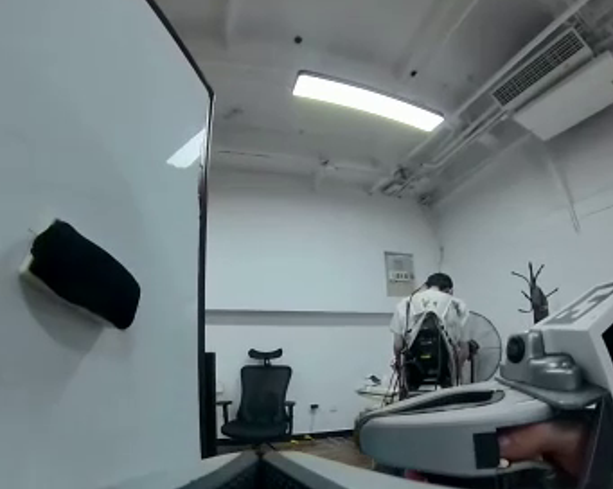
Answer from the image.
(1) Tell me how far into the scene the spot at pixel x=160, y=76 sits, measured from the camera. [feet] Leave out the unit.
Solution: 1.3
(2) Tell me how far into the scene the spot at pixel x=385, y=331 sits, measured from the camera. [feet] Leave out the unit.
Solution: 10.1
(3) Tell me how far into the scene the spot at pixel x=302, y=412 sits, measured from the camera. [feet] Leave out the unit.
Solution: 8.3
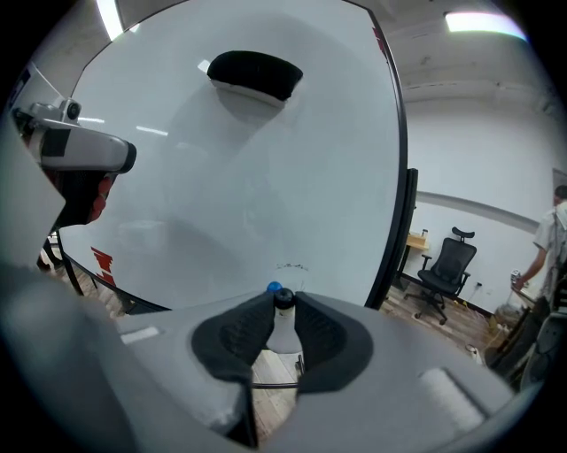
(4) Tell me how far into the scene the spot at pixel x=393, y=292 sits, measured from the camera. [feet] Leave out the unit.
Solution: 4.8
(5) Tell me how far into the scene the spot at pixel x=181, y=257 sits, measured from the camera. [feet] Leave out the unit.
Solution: 0.6
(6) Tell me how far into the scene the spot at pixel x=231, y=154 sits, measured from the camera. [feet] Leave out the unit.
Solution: 0.5
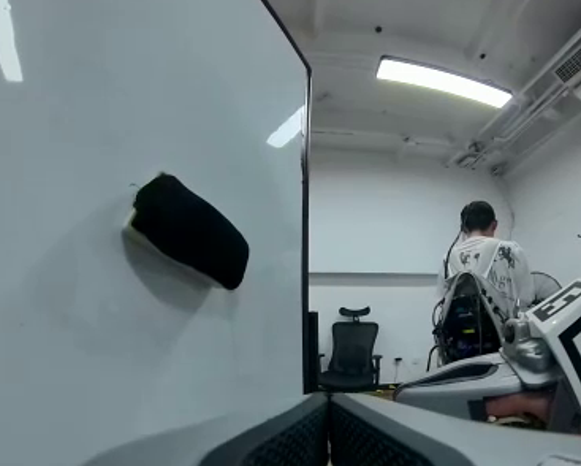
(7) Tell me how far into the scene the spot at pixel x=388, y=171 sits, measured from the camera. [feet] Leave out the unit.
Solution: 9.6
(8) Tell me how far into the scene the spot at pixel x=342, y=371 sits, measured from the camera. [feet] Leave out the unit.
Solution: 7.2
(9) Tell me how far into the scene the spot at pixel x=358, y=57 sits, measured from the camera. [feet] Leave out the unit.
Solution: 6.5
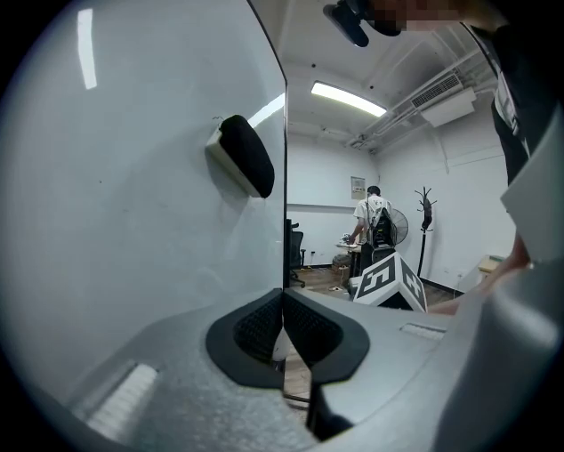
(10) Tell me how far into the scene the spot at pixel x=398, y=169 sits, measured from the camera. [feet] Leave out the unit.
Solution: 7.8
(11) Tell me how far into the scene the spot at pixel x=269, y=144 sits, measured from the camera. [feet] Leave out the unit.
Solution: 0.9
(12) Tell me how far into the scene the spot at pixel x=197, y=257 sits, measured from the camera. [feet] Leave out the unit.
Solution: 0.4
